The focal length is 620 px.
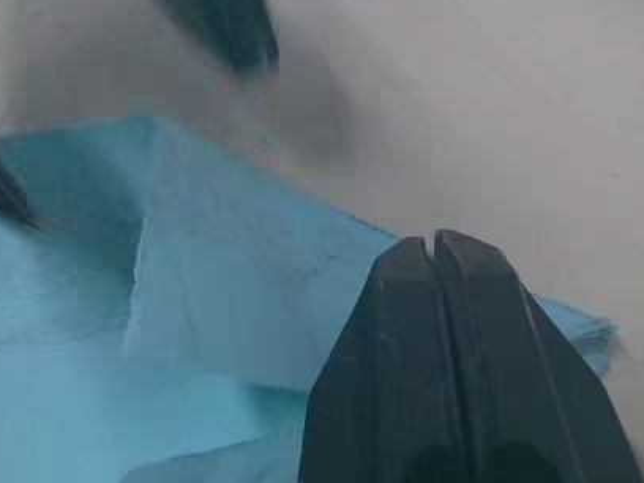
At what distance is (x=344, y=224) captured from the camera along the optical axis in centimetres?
11.4

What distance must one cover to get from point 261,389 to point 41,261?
47mm

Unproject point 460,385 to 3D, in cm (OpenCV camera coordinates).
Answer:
(1.4, 1.5, 6.3)

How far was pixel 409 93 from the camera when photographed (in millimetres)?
131

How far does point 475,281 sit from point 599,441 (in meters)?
0.022

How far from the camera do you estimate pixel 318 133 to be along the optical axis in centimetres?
12.7

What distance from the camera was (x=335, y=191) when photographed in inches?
4.65

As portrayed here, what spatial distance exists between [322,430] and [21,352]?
0.211ft

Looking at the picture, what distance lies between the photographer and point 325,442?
0.205 ft

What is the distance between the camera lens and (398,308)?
0.071 meters

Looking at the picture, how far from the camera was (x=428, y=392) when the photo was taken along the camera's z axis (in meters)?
0.061

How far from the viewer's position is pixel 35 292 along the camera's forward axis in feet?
0.357

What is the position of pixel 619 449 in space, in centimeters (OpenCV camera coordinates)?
(2.9, 2.0, 6.0)

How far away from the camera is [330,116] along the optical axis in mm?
129

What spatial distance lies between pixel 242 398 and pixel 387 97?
0.234 feet

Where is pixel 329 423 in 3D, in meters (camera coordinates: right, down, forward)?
(0.001, 0.018, 0.064)
